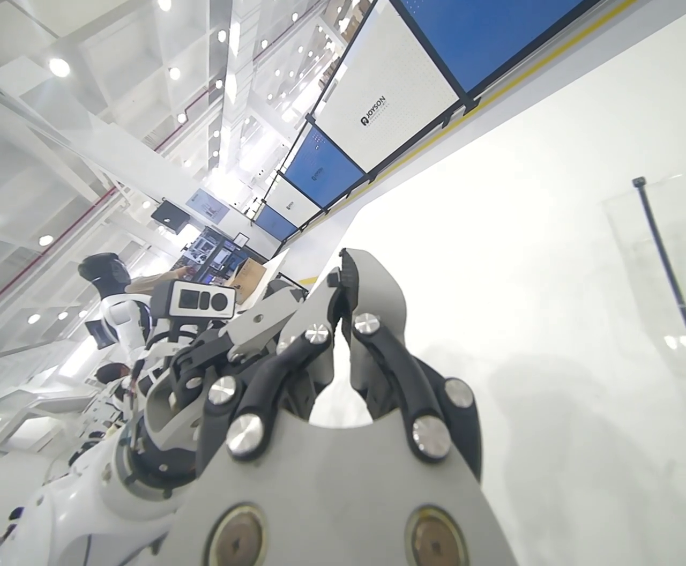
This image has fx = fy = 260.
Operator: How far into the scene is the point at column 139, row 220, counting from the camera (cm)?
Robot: 502
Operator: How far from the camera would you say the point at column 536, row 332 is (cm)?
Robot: 18
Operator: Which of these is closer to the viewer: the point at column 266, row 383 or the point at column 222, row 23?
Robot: point at column 266, row 383
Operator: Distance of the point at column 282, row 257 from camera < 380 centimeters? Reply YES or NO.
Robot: YES.
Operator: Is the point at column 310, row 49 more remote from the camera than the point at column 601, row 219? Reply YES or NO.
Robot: YES.
